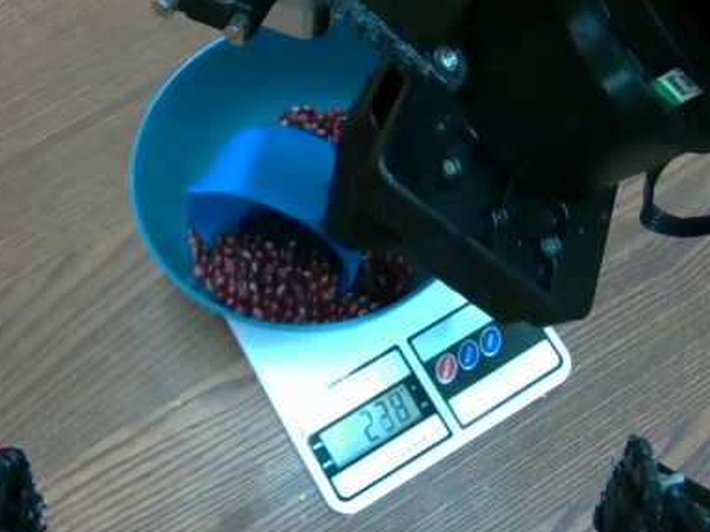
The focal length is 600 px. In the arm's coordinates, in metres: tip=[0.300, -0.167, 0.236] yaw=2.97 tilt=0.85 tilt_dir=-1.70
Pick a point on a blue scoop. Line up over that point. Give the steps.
Blue scoop: pixel (273, 165)
Spot straight below the gripper: (350, 509)
Error right in the image ≈ -0.029 m
Error up in the image ≈ 0.134 m
Image right, in the arm's axes = (cos(yaw), sin(yaw)) = (cos(2.97), sin(2.97)) = (-0.985, 0.171)
Image up, in the arm's axes = (-sin(yaw), cos(yaw)) = (-0.171, -0.985)
Move = error right * image right + error up * image up = -0.029 * (-0.985, 0.171) + 0.134 * (-0.171, -0.985) = (0.006, -0.137) m
Goal = tip + move = (0.300, -0.167) + (0.006, -0.137) = (0.306, -0.304) m
Distance to move = sqrt(0.006^2 + (-0.137)^2) = 0.137 m
Lined up already (within 0.02 m)? 0.137 >= 0.02, so no
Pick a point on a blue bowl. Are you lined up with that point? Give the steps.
Blue bowl: pixel (223, 95)
Spot straight below the gripper: (350, 509)
Error right in the image ≈ -0.065 m
Error up in the image ≈ 0.206 m
Image right, in the arm's axes = (cos(yaw), sin(yaw)) = (cos(2.97), sin(2.97)) = (-0.985, 0.171)
Image up, in the arm's axes = (-sin(yaw), cos(yaw)) = (-0.171, -0.985)
Move = error right * image right + error up * image up = -0.065 * (-0.985, 0.171) + 0.206 * (-0.171, -0.985) = (0.029, -0.214) m
Goal = tip + move = (0.300, -0.167) + (0.029, -0.214) = (0.329, -0.381) m
Distance to move = sqrt(0.029^2 + (-0.214)^2) = 0.216 m
Lined up (within 0.02 m)? 0.216 >= 0.02, so no
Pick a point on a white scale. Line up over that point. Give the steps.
White scale: pixel (388, 388)
Spot straight below the gripper: (350, 509)
Error right in the image ≈ 0.021 m
Error up in the image ≈ 0.061 m
Image right, in the arm's axes = (cos(yaw), sin(yaw)) = (cos(2.97), sin(2.97)) = (-0.985, 0.171)
Image up, in the arm's axes = (-sin(yaw), cos(yaw)) = (-0.171, -0.985)
Move = error right * image right + error up * image up = 0.021 * (-0.985, 0.171) + 0.061 * (-0.171, -0.985) = (-0.031, -0.056) m
Goal = tip + move = (0.300, -0.167) + (-0.031, -0.056) = (0.269, -0.223) m
Distance to move = sqrt((-0.031)^2 + (-0.056)^2) = 0.064 m
Lined up already (within 0.02 m)? 0.064 >= 0.02, so no
